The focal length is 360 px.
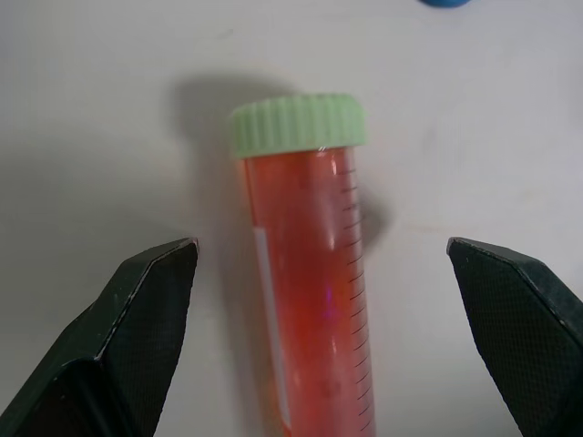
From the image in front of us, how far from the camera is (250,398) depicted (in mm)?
121

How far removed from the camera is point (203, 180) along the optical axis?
4.29 inches

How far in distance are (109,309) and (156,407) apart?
24mm

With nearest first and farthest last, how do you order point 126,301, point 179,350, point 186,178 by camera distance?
point 126,301, point 179,350, point 186,178

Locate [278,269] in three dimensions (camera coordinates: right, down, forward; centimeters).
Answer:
(-0.5, 1.4, 9.9)

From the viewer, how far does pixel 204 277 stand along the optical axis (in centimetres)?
11.2

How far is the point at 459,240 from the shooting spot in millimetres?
98

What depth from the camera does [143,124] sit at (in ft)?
0.339

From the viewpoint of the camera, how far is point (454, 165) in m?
0.134

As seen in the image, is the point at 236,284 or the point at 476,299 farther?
the point at 236,284

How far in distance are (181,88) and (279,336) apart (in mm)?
79

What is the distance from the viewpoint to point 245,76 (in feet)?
0.362

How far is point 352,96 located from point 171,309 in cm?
8.8

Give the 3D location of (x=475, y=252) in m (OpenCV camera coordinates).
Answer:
(0.044, 0.008, 0.087)

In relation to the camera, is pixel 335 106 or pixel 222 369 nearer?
pixel 335 106

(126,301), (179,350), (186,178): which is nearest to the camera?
(126,301)

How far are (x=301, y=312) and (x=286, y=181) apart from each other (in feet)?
0.121

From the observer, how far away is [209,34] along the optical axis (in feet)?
0.349

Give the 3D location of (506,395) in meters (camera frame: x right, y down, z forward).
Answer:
(0.044, 0.037, 0.074)

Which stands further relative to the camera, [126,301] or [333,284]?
[333,284]

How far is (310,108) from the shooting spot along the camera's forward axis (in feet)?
0.292

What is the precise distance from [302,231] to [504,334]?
5.1 cm

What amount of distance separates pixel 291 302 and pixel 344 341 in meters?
0.021
